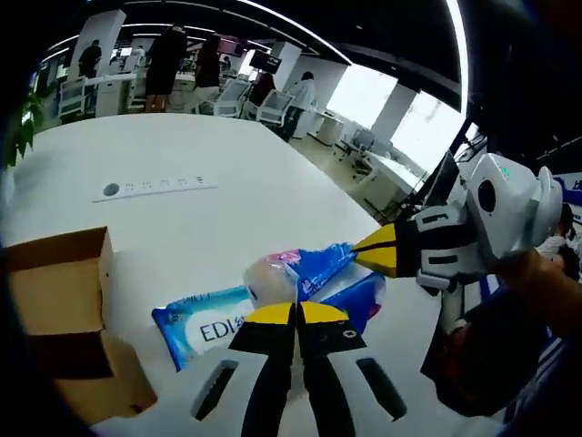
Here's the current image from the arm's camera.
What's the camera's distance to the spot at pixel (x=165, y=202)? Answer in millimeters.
301 mm
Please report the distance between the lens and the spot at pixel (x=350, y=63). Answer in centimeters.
420.3 cm
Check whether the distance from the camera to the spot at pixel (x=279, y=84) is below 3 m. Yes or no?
No
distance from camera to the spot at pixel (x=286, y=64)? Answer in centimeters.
497.2 cm
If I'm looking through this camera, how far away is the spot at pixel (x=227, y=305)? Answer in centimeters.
19.3 cm
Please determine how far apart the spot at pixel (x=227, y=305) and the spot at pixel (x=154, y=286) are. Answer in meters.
0.109 m
